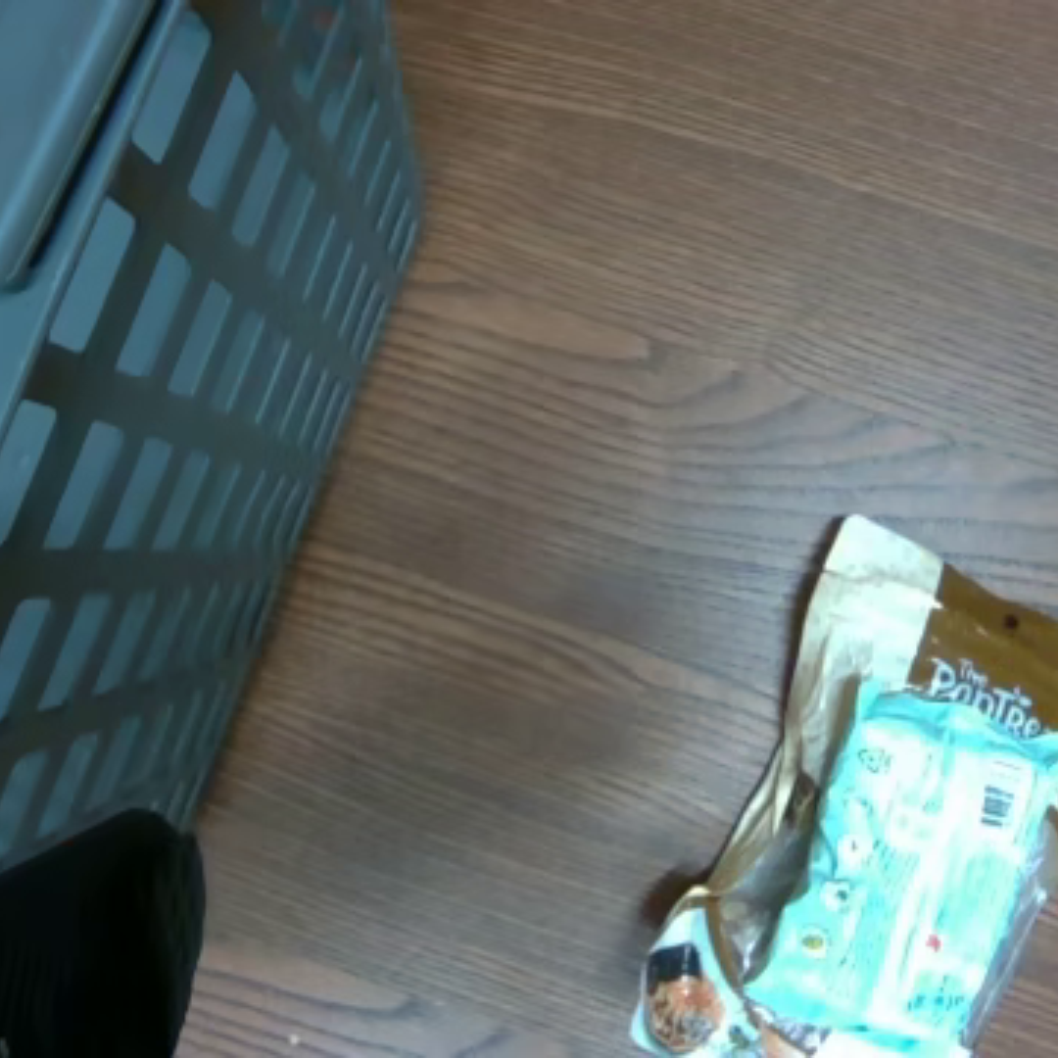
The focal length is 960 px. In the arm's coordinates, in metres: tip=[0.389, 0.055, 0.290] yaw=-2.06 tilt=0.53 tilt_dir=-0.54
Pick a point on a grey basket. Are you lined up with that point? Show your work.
Grey basket: pixel (45, 292)
Where the gripper would land: (616, 668)
Offset right in the picture ~ -0.088 m
Offset up in the picture ~ 0.071 m
Picture right, in the arm's axes = (cos(yaw), sin(yaw)) = (cos(-2.06), sin(-2.06)) = (-0.470, -0.883)
Picture up, in the arm's axes = (-sin(yaw), cos(yaw)) = (0.883, -0.470)
Move = offset right * picture right + offset up * picture up = -0.088 * (-0.470, -0.883) + 0.071 * (0.883, -0.470) = (0.104, 0.044) m
Target = tip + move = (0.389, 0.055) + (0.104, 0.044) = (0.493, 0.099) m
Distance to move = sqrt(0.104**2 + 0.044**2) = 0.113 m
Lined up (within 0.02 m)? 0.113 >= 0.02, so no
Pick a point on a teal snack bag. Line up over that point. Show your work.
Teal snack bag: pixel (968, 724)
Where the gripper would land: (616, 668)
Offset right in the picture ~ 0.128 m
Offset up in the picture ~ -0.016 m
Picture right, in the arm's axes = (cos(yaw), sin(yaw)) = (cos(-2.06), sin(-2.06)) = (-0.470, -0.883)
Picture up, in the arm's axes = (-sin(yaw), cos(yaw)) = (0.883, -0.470)
Move = offset right * picture right + offset up * picture up = 0.128 * (-0.470, -0.883) + (-0.016) * (0.883, -0.470) = (-0.074, -0.106) m
Target = tip + move = (0.389, 0.055) + (-0.074, -0.106) = (0.315, -0.051) m
Distance to move = sqrt((-0.074)**2 + (-0.106)**2) = 0.129 m
Lined up before the move (within 0.02 m)? 0.129 >= 0.02, so no
